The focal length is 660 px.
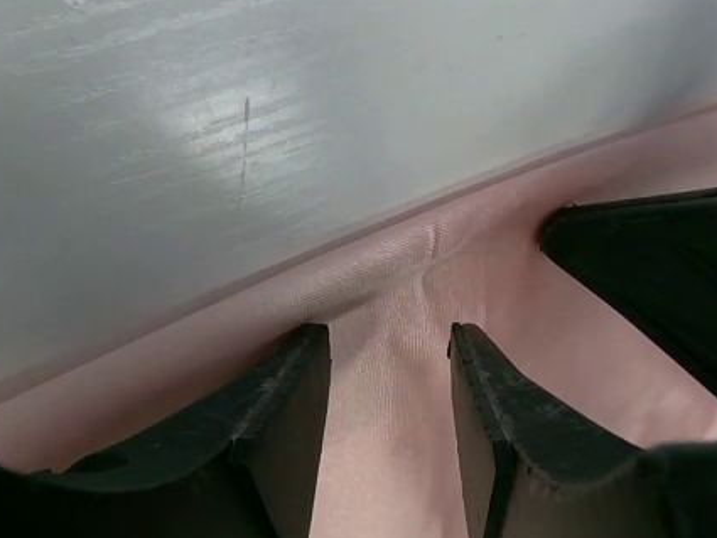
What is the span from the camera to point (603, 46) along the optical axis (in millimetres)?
174

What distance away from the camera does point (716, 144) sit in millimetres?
232

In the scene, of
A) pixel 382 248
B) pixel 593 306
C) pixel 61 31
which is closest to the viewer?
pixel 61 31

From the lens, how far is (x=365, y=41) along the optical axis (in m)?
0.128

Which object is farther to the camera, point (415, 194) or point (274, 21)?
point (415, 194)

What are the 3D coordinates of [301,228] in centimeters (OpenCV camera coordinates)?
(-1.2, -0.8, 13.8)

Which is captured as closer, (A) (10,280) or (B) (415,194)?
(A) (10,280)

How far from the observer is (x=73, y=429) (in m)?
0.127

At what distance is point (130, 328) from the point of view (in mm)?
124

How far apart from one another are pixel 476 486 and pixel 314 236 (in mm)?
62

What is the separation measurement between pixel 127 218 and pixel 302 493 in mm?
59

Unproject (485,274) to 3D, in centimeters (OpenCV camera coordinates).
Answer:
(3.5, 0.1, 18.1)

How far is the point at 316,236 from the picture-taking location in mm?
141

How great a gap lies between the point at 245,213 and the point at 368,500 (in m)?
0.103

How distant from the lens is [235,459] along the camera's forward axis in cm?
8.2

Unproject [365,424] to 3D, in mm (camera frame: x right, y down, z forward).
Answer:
(2, 41, 176)

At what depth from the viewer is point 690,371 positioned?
16.7 centimetres

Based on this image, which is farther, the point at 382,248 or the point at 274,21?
the point at 382,248

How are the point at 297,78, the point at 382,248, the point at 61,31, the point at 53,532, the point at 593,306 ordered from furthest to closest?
the point at 593,306
the point at 382,248
the point at 297,78
the point at 61,31
the point at 53,532

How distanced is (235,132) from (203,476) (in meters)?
0.068

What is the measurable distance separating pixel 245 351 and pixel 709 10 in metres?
0.177

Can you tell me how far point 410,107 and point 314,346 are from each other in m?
0.055

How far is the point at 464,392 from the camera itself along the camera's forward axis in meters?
0.124
